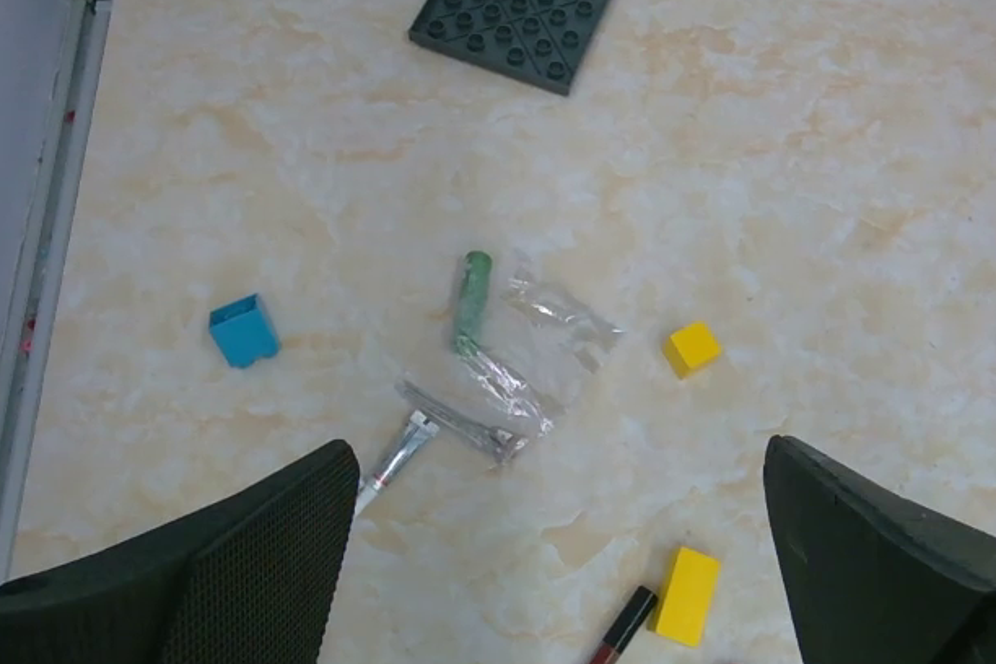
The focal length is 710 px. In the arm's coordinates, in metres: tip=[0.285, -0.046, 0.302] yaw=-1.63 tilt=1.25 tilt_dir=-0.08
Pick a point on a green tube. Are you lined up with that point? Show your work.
Green tube: at (474, 290)
Spot straight below the gripper: (527, 575)
Offset right in the picture ≈ -0.037 m
Offset up in the picture ≈ 0.174 m
Picture right, in the arm's axes = (cos(yaw), sin(yaw)) = (cos(-1.63), sin(-1.63)) = (-0.059, -0.998)
Picture up, in the arm's axes = (-sin(yaw), cos(yaw)) = (0.998, -0.059)
Move = offset right · picture right + offset up · picture up = -0.037 · (-0.059, -0.998) + 0.174 · (0.998, -0.059) = (0.176, 0.027) m
Target = tip + move = (0.285, -0.046) + (0.176, 0.027) = (0.461, -0.019) m
Distance to move = √(0.176² + 0.027²) = 0.178 m
Lined up (within 0.02 m)? 0.178 ≥ 0.02, so no
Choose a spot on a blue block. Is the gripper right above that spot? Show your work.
Blue block: at (240, 323)
Spot straight below the gripper: (527, 575)
Offset right in the picture ≈ -0.176 m
Offset up in the picture ≈ 0.141 m
Picture right, in the arm's axes = (cos(yaw), sin(yaw)) = (cos(-1.63), sin(-1.63)) = (-0.059, -0.998)
Picture up, in the arm's axes = (-sin(yaw), cos(yaw)) = (0.998, -0.059)
Move = offset right · picture right + offset up · picture up = -0.176 · (-0.059, -0.998) + 0.141 · (0.998, -0.059) = (0.151, 0.167) m
Target = tip + move = (0.285, -0.046) + (0.151, 0.167) = (0.436, 0.121) m
Distance to move = √(0.151² + 0.167²) = 0.225 m
Lined up (within 0.02 m)? 0.225 ≥ 0.02, so no
